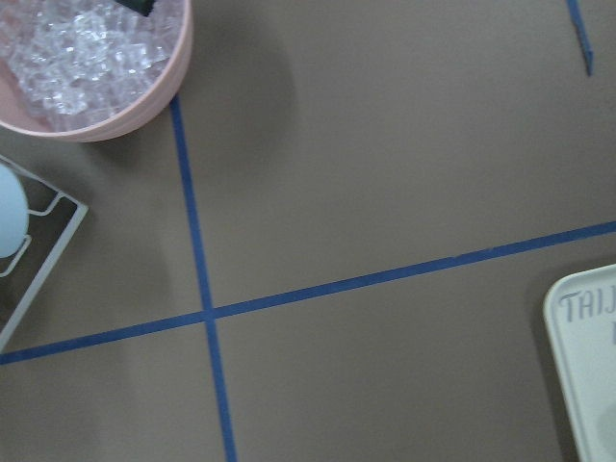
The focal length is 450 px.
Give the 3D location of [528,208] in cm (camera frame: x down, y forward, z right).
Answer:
(-2.4, 42.0, 20.7)

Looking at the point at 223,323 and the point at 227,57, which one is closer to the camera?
the point at 223,323

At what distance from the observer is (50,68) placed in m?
0.381

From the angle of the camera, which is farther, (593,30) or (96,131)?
(593,30)

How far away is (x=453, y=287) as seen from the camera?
415 mm

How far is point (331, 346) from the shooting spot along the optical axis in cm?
41.3

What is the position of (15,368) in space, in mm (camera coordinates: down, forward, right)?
(127, 422, -277)

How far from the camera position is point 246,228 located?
0.428 m

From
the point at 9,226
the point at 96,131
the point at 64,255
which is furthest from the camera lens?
the point at 64,255

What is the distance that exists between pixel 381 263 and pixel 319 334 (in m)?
0.088

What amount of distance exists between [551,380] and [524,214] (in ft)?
0.502

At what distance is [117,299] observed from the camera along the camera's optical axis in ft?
1.395

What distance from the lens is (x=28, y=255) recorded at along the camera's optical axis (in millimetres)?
428

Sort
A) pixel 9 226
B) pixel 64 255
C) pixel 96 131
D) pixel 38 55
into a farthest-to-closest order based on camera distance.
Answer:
pixel 64 255 > pixel 38 55 > pixel 96 131 > pixel 9 226

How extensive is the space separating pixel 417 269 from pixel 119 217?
0.289m

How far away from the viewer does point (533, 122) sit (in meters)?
0.429

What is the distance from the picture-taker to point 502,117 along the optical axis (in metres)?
0.430

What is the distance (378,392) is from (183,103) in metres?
0.333

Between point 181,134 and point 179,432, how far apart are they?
282 mm

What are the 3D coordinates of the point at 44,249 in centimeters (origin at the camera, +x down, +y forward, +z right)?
(1.5, 42.8, -25.2)

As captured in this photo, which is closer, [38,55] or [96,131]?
[96,131]

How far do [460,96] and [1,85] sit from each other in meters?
0.415

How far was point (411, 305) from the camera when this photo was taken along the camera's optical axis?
41.5cm
